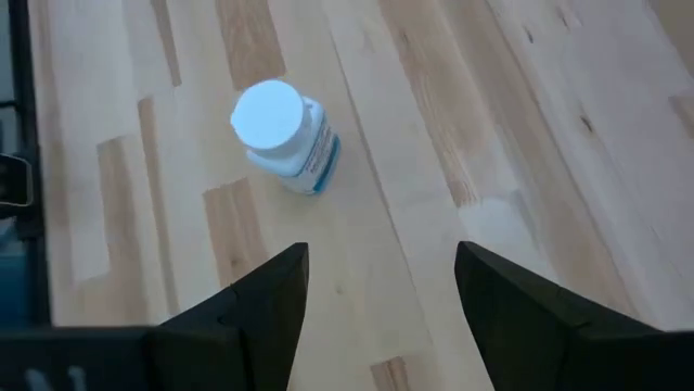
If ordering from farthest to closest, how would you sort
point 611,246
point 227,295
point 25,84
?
1. point 25,84
2. point 611,246
3. point 227,295

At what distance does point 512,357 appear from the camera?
2.95 inches

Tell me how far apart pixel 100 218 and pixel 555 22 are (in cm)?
38.5

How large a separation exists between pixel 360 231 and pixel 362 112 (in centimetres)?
9.0

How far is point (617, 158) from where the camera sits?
9.04 inches

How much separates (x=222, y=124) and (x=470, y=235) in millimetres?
208

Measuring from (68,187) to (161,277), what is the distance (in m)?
0.12

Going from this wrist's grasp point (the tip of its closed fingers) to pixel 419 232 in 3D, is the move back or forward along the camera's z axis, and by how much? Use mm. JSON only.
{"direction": "forward", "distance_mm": 131}

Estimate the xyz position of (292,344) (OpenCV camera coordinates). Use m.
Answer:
(-0.015, 0.035, 0.086)

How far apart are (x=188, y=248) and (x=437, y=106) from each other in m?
0.21

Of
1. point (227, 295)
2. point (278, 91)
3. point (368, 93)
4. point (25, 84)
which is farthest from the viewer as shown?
point (25, 84)

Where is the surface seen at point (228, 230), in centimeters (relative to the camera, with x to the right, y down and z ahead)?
(-9.4, 2.3, 26.3)

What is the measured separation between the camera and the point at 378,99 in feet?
0.87

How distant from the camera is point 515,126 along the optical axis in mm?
245

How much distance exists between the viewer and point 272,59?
287 mm

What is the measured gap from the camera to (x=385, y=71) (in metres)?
0.27

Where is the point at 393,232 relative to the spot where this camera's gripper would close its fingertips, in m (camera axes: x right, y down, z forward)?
(0.017, 0.004, 0.134)

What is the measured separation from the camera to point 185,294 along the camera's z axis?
25.8cm

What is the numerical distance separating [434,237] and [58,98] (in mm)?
353

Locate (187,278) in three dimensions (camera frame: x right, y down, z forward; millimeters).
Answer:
(-124, 59, 260)

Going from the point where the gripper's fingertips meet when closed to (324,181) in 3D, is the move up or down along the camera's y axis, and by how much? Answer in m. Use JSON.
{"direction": "up", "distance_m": 0.031}

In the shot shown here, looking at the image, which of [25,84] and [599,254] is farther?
[25,84]

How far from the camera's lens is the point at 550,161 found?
0.775 ft

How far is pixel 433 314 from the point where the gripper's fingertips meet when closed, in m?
0.14

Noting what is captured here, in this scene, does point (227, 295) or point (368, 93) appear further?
point (368, 93)

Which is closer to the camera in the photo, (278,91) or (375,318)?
(278,91)

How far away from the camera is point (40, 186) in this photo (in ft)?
0.98
